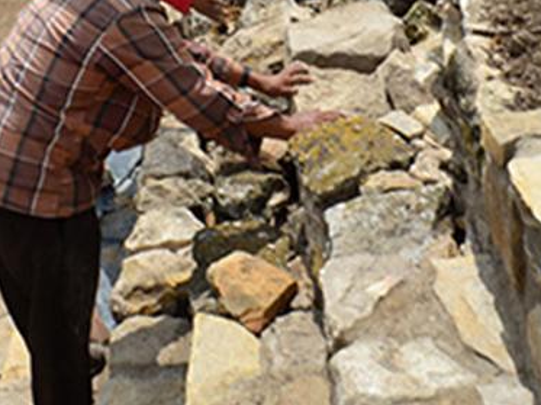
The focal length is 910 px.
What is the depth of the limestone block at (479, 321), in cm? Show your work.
Endpoints: (448, 257), (506, 372)
Actual size ≈ 36.6 cm
Size in pixels = √((506 - 448)² + (372 - 257)²) = 129 px
Distance = focal length × actual size / size in pixels = 910 × 36.6 / 129 = 258.2 cm
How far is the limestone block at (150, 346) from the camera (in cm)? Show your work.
Endpoints: (108, 348), (190, 344)
Actual size ≈ 30.4 cm
Size in pixels = √((190 - 108)² + (348 - 344)²) = 82 px
Distance = focal length × actual size / size in pixels = 910 × 30.4 / 82 = 337.4 cm
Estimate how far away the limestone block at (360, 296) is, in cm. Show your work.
Endpoints: (328, 340), (410, 258)
Actual size ≈ 34.6 cm
Size in pixels = √((410 - 328)² + (340 - 258)²) = 116 px
Distance = focal length × actual size / size in pixels = 910 × 34.6 / 116 = 271.4 cm
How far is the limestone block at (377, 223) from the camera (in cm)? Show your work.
Endpoints: (323, 216), (447, 202)
Actual size ≈ 41.3 cm
Size in pixels = √((447 - 323)² + (216 - 202)²) = 125 px
Distance = focal length × actual size / size in pixels = 910 × 41.3 / 125 = 300.7 cm
